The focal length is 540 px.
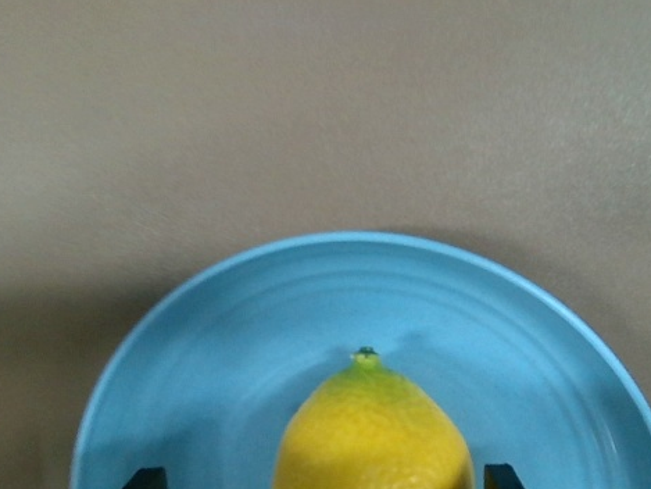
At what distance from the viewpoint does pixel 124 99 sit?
20.6 cm

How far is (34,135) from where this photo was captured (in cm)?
21.4

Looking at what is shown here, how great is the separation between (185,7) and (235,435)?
0.501ft

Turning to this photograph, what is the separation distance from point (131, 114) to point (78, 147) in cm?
2.5

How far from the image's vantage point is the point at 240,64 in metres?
0.196

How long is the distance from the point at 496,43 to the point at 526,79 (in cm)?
1.6

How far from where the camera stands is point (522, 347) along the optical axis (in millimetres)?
167

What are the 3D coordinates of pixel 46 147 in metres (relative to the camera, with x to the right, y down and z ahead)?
(-0.106, -0.036, 0.214)

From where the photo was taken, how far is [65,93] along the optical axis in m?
0.210

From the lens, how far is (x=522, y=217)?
0.178 m

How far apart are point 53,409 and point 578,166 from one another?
219 millimetres

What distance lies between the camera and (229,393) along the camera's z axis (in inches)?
7.51

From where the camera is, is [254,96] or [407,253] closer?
[407,253]

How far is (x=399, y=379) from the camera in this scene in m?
0.156

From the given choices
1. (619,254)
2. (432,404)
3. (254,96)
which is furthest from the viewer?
(254,96)

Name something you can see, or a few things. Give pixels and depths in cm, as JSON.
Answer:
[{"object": "lemon", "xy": [374, 484], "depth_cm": 13.0}, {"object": "blue plate", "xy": [193, 374], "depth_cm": 19.1}]

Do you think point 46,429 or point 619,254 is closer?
point 619,254

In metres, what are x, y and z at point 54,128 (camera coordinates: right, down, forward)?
(-0.102, -0.043, 0.212)
